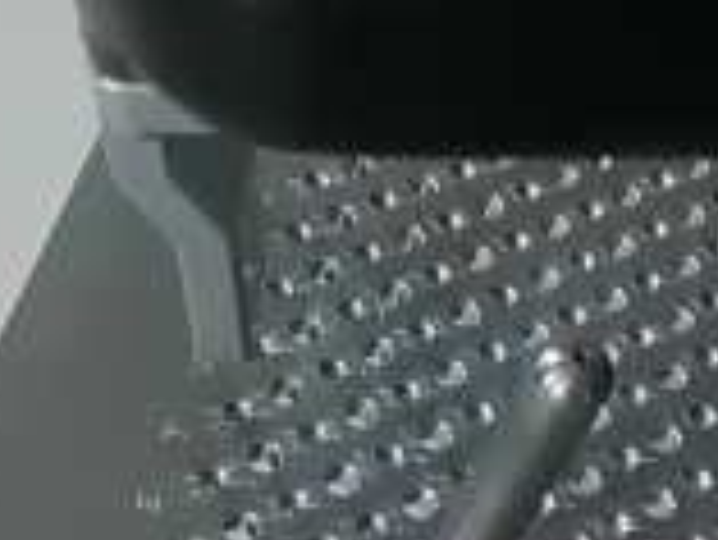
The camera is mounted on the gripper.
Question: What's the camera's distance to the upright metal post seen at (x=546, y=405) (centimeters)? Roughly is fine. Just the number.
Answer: 19

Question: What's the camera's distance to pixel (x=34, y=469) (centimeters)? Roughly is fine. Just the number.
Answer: 33

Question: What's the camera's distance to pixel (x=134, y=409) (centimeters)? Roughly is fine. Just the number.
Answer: 35

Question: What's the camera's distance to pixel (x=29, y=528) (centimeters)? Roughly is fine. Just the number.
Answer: 32

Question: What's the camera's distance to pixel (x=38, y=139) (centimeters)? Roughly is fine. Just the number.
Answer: 40

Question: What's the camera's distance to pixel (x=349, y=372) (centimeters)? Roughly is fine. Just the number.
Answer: 36

